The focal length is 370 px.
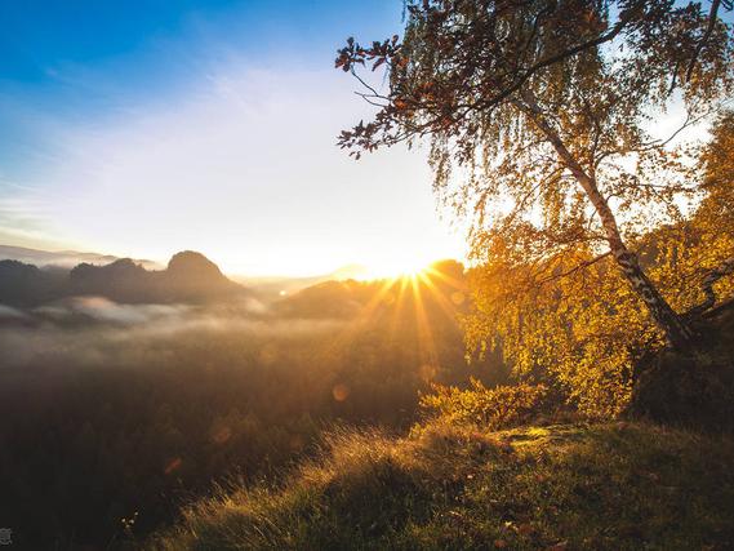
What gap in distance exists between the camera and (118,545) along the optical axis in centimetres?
3694

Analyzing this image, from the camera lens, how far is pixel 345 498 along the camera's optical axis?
478 cm

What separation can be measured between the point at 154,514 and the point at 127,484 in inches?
387

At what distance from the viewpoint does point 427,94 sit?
2.87 meters

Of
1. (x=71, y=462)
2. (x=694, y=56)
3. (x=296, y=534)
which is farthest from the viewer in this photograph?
(x=71, y=462)

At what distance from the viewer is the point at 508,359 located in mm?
8180

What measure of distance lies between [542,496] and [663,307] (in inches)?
169

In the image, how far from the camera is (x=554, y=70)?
5.91 meters

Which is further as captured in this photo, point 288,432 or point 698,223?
point 288,432

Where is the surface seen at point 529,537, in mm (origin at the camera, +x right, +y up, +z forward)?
(1546, -2506, 3593)

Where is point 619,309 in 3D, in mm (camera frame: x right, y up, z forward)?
(4857, -650, 7327)

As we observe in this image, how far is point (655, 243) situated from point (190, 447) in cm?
7145

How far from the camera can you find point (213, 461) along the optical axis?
184 feet

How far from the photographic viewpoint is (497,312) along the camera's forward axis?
7.38 meters

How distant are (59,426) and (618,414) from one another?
104 metres

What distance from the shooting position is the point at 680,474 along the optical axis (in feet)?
14.5

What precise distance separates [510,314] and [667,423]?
9.42 ft

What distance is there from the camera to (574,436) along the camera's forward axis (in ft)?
20.5

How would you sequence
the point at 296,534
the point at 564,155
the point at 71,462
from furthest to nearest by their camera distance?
the point at 71,462, the point at 564,155, the point at 296,534

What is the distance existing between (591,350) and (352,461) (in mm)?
5055

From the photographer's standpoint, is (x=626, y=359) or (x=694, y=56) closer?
(x=694, y=56)

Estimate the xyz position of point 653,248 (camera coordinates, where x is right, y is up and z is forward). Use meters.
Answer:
(5.77, 0.54, 7.71)
